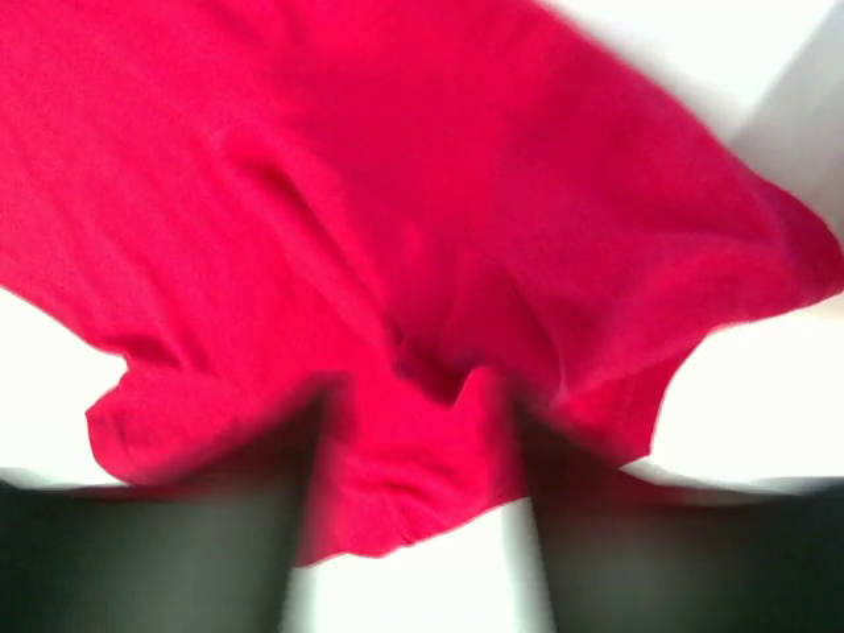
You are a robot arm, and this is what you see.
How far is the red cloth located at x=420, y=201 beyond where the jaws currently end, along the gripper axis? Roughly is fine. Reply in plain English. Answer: In the gripper's forward direction, the gap from the tips to the red cloth measures 5 inches.
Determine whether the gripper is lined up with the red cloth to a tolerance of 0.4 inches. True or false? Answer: false
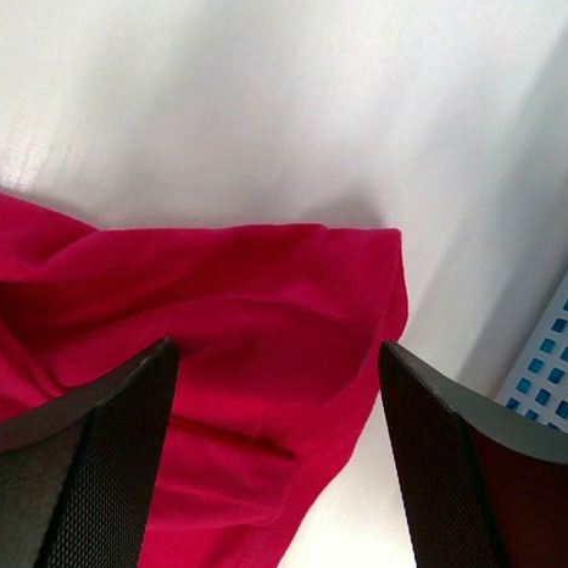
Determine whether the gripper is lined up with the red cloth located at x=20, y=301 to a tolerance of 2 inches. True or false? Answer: false
